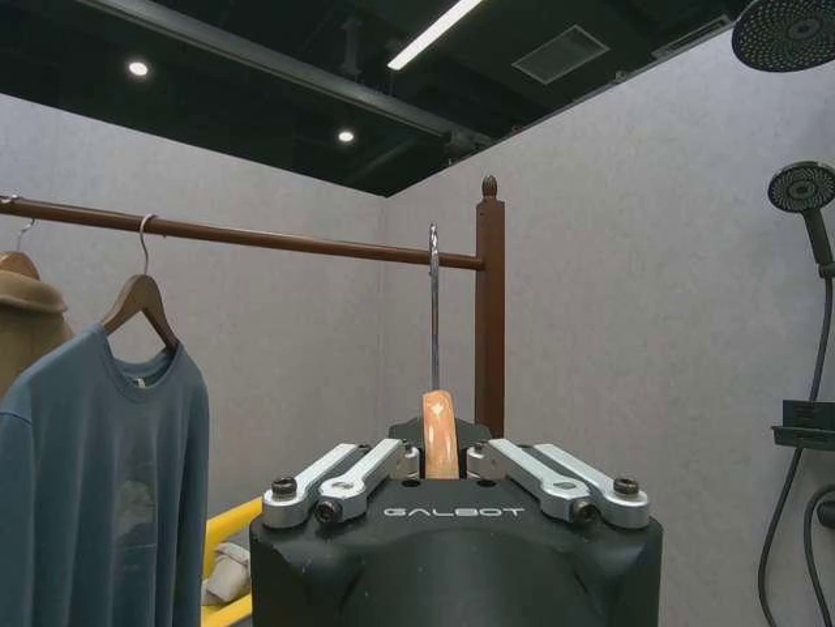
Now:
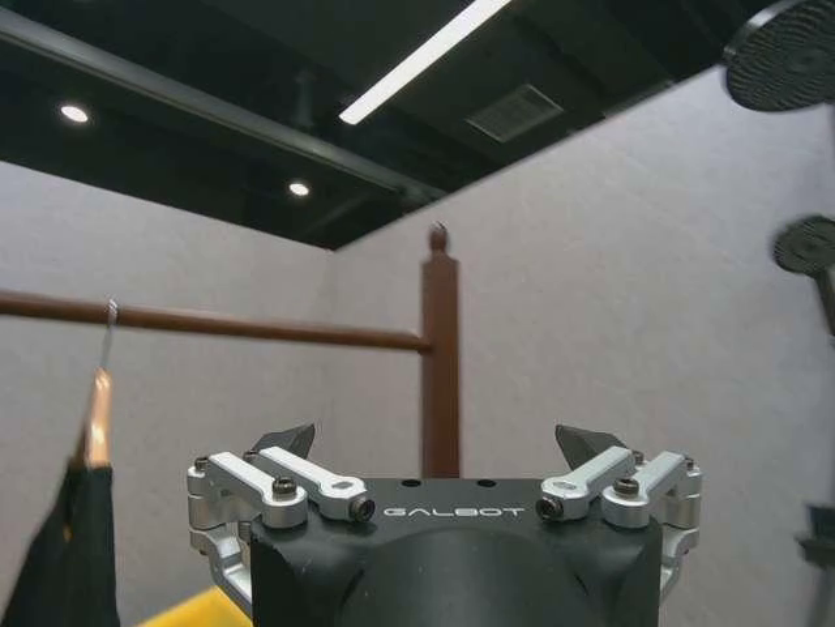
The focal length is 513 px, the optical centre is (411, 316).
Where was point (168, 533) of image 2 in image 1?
[253, 439]
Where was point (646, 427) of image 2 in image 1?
[662, 347]
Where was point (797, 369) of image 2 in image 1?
[791, 294]
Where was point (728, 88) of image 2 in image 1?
[735, 52]
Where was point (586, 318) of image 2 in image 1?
[615, 254]
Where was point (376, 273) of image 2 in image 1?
[426, 217]
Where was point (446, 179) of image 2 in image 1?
[491, 123]
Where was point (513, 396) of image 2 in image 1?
[549, 324]
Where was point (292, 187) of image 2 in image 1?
[340, 135]
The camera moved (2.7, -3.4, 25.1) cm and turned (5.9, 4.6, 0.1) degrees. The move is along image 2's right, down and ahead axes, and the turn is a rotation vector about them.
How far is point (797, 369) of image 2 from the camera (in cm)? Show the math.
Same point in image 1: (791, 294)
Lens distortion: small
Corrected for the turn = (791, 294) rotated by (-5.9, -4.6, -0.1) degrees = (731, 346)
Shift in x = 731 - 797 = -66 px
Pixels from centre = 731 - 411 = 320 px
Depth = (focal length * move right - pixels from centre * move ahead) / shift = (513 * 2.7 - 320 * 25.1) / (-66) = (1385.1 - 8032) / (-66) = -6646.9 / (-66) = 100.7 cm
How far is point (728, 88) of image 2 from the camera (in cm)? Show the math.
Same point in image 1: (735, 52)
Lens distortion: small
Corrected for the turn = (735, 52) rotated by (-5.9, -4.6, -0.1) degrees = (667, 125)
Shift in x = 667 - 728 = -61 px
Pixels from centre = 667 - 411 = 256 px
Depth = (focal length * move right - pixels from centre * move ahead) / shift = (513 * 2.7 - 256 * 25.1) / (-61) = (1385.1 - 6425.6) / (-61) = -5040.5 / (-61) = 82.6 cm
